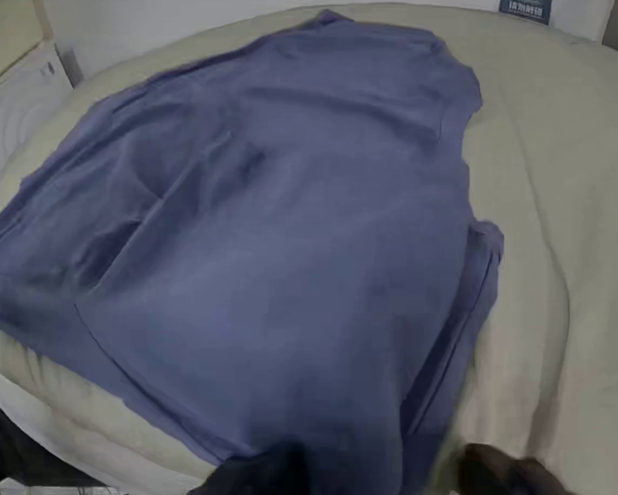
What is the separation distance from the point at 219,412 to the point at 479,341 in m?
0.121

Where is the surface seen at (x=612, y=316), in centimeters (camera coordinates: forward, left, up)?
(9.6, -14.7, -2.6)

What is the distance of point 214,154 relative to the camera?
221 millimetres

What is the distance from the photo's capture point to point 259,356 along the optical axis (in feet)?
0.441

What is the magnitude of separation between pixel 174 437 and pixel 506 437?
0.497ft

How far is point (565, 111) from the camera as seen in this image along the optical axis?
0.216 metres

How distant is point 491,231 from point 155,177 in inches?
9.41

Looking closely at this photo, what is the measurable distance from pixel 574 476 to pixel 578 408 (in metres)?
0.031

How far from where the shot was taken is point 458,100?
22.8cm

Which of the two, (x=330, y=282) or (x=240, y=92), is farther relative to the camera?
(x=240, y=92)

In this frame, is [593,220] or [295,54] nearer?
[593,220]

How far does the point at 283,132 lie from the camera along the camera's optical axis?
0.220 metres

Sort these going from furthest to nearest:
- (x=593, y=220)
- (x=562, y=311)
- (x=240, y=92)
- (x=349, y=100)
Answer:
(x=240, y=92), (x=349, y=100), (x=593, y=220), (x=562, y=311)

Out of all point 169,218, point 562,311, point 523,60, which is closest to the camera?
point 562,311

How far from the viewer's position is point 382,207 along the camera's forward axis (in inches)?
6.58

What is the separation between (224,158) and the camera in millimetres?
218

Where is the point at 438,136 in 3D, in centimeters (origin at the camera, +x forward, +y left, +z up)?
(20.0, -8.6, 8.3)

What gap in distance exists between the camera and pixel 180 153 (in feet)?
0.781

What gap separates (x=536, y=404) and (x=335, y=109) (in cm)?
22.7

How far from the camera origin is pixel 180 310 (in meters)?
0.159

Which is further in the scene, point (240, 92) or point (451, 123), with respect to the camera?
point (240, 92)

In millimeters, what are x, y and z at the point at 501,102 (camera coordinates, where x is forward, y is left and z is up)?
(229, -163, 145)

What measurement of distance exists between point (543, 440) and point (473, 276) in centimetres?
8.1
